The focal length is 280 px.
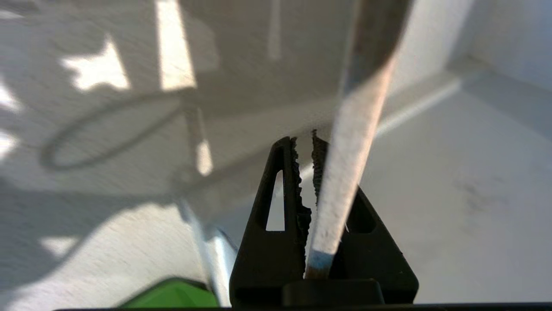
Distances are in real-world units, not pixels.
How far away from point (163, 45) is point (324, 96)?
0.188 metres

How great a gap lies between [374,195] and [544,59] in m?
0.458

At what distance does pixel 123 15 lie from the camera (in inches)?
6.57

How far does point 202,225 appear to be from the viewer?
27.5 centimetres

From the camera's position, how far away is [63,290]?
0.259 m

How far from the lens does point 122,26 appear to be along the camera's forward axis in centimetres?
17.0

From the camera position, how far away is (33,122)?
6.74 inches

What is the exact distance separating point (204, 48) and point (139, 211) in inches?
6.37

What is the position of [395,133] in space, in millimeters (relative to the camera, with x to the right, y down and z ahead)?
(166, -32, 383)

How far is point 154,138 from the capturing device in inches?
8.85

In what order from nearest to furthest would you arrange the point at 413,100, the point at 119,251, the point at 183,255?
the point at 119,251, the point at 183,255, the point at 413,100

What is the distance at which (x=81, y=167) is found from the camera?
0.204 m

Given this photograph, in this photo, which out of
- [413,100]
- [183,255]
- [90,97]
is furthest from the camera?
[413,100]

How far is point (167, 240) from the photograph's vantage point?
0.306m

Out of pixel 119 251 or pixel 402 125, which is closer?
pixel 119 251

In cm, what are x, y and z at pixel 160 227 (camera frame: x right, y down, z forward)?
(-12.1, 7.4, 28.8)

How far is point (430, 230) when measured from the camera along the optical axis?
0.883 feet

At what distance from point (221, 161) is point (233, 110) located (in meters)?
0.058

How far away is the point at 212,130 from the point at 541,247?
326mm

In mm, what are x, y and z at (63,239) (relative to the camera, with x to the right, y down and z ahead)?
(-178, 69, 229)

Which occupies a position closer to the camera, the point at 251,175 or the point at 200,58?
the point at 200,58

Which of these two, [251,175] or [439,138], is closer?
[251,175]

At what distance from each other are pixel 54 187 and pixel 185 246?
16.3 centimetres
